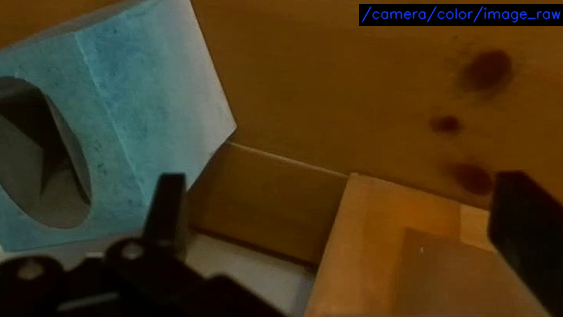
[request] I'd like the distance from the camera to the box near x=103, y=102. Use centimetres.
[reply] Approximately 26.9 centimetres.
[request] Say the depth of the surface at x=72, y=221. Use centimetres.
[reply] Depth: 31.2 centimetres.
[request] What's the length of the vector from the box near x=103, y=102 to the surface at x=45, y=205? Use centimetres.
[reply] About 8.4 centimetres apart.
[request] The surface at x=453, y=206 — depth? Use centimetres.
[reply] I'd say 38.3 centimetres.
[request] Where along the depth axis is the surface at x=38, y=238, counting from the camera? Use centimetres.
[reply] Estimated at 32.2 centimetres.
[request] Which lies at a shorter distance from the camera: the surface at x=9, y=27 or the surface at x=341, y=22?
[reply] The surface at x=341, y=22 is the nearer one.
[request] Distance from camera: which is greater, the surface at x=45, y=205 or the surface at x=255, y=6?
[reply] The surface at x=255, y=6 is further.
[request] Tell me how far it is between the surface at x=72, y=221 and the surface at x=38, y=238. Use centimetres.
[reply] The distance is about 2.8 centimetres.
